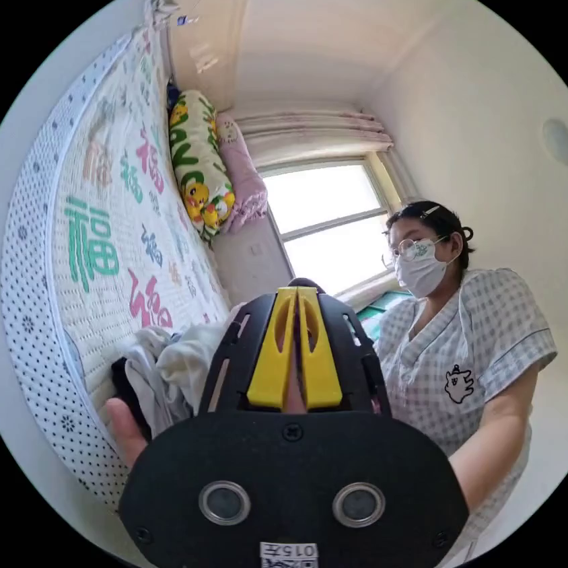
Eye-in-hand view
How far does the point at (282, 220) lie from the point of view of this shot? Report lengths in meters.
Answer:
1.77 meters
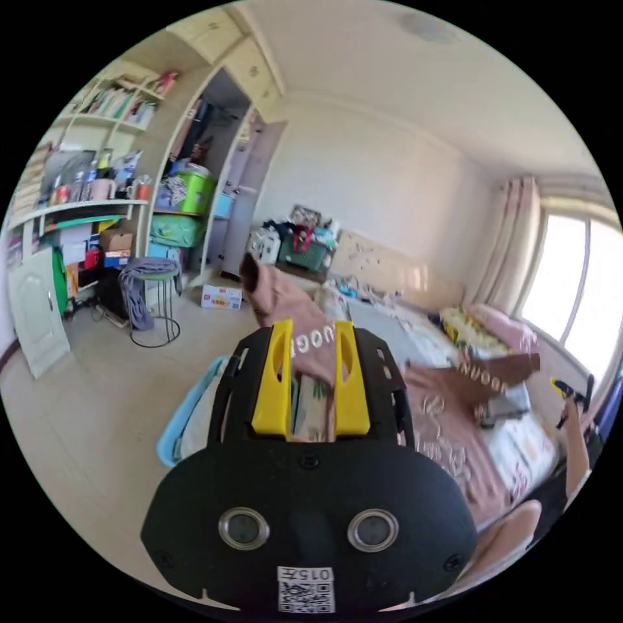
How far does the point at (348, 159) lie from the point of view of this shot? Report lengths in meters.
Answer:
1.64 meters
